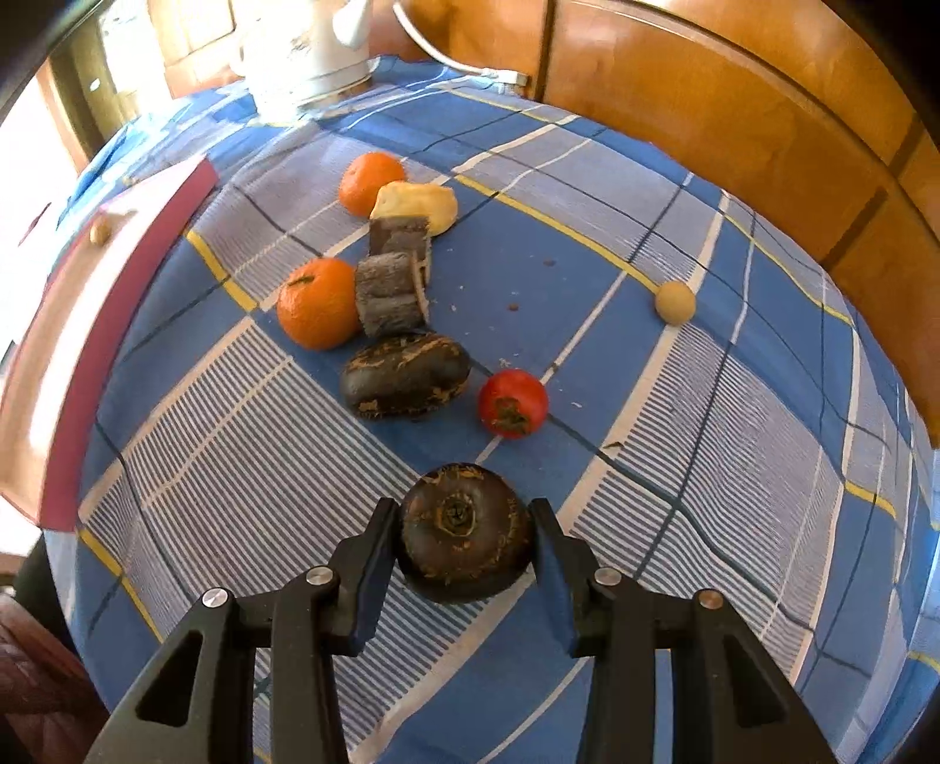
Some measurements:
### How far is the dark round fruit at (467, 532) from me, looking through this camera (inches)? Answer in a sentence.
The depth of the dark round fruit at (467, 532) is 3.9 inches.

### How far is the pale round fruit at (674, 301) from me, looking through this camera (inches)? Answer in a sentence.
The depth of the pale round fruit at (674, 301) is 6.3 inches.

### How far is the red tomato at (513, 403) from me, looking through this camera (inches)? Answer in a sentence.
The depth of the red tomato at (513, 403) is 4.9 inches.

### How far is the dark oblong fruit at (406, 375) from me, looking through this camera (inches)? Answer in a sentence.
The depth of the dark oblong fruit at (406, 375) is 4.3 inches.

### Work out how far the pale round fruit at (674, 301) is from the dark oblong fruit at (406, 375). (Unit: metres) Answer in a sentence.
Measured point to point, the pale round fruit at (674, 301) and the dark oblong fruit at (406, 375) are 0.146 metres apart.

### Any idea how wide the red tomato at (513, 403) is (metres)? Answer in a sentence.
To grasp the red tomato at (513, 403), the gripper must open about 0.025 metres.

